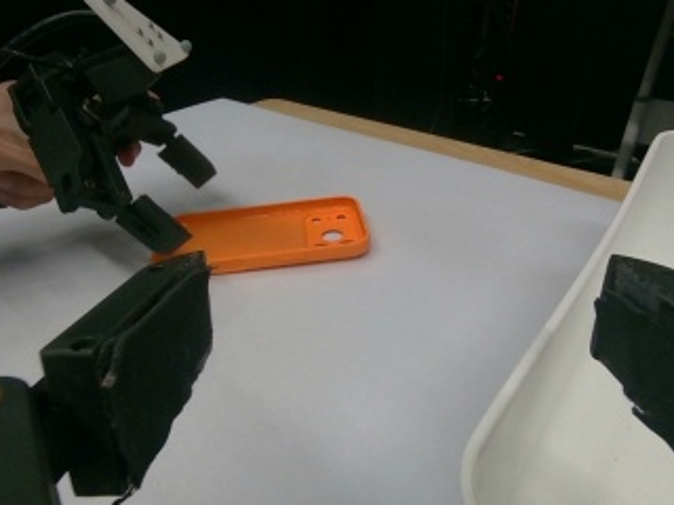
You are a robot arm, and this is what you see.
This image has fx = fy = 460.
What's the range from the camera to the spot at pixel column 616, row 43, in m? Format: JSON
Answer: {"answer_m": 1.534}
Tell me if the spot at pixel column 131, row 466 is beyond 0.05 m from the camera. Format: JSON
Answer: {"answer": true}
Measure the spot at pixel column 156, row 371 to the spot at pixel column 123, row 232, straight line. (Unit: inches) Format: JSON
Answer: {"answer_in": 13.0}
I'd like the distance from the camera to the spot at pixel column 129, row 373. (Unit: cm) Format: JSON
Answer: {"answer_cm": 6.5}
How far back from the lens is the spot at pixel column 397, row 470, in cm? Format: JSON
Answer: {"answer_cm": 19.3}
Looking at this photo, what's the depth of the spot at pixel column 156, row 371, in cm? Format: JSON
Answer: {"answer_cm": 7.3}
